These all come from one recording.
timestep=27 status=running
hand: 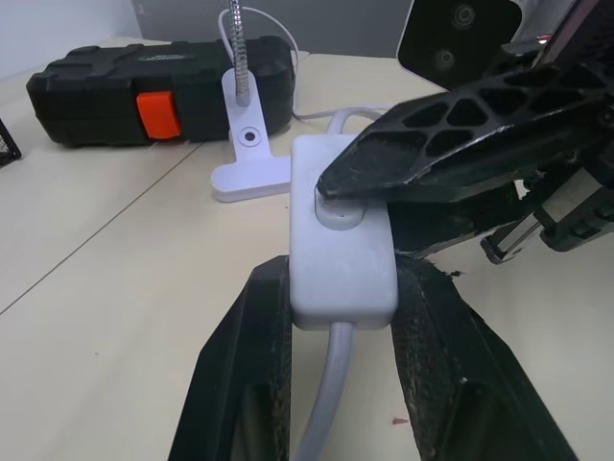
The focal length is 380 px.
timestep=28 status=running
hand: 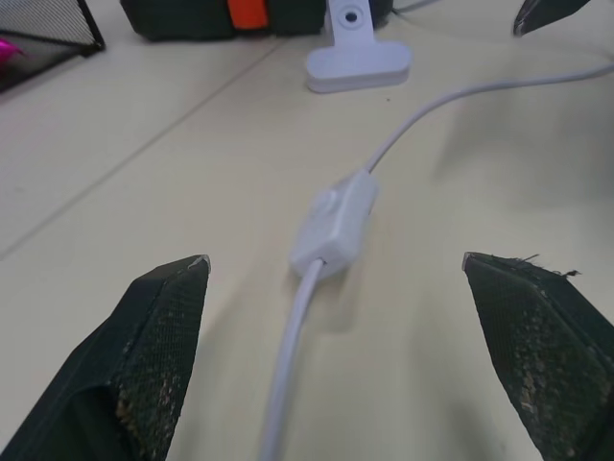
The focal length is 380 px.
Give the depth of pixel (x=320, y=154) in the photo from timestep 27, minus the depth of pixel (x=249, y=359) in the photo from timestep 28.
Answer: -3.3 cm
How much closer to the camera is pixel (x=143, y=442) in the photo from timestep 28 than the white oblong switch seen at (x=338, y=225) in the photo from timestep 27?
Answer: 2.4 cm
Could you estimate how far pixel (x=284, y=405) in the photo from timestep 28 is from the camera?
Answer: 12.0 cm
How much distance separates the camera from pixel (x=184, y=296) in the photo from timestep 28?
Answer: 8.3 cm
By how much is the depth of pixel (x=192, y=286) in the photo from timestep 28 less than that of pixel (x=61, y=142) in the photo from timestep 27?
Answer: 26.5 cm
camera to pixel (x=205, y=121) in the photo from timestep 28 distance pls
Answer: 25.0 cm
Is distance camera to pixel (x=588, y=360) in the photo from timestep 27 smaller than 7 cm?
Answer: no
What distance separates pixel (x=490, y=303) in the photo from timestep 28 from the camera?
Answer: 8.9 cm
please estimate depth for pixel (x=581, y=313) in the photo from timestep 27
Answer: 19.7 cm
